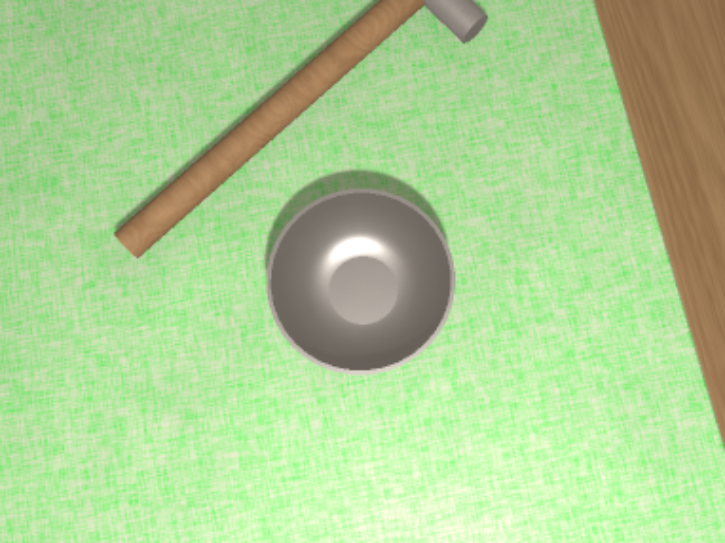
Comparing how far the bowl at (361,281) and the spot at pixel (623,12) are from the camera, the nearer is the bowl at (361,281).
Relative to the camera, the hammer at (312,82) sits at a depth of 0.629 metres.
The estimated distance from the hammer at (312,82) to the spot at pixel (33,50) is 0.225 metres.
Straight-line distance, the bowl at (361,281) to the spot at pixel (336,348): 0.054 metres.
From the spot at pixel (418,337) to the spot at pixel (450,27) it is 0.240 metres.
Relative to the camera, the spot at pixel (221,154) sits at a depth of 0.620 metres.
